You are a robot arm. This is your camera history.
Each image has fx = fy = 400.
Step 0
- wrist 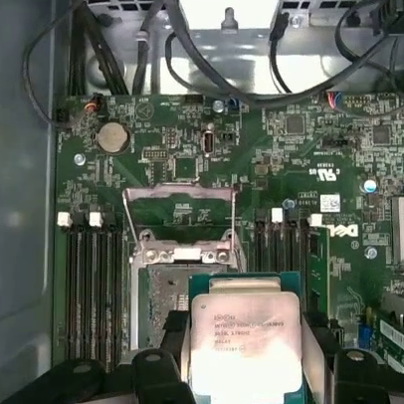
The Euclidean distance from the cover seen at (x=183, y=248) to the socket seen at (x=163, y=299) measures 36 mm.
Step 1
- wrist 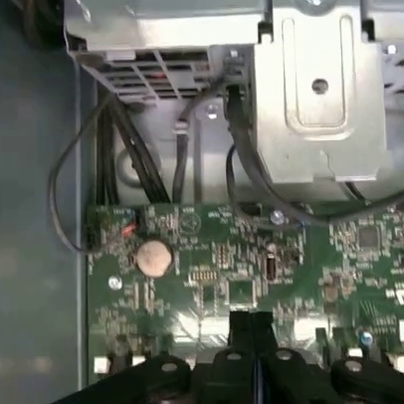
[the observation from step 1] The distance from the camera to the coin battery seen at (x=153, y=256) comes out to 221 mm.
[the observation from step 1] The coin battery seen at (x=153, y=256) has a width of 21 mm.
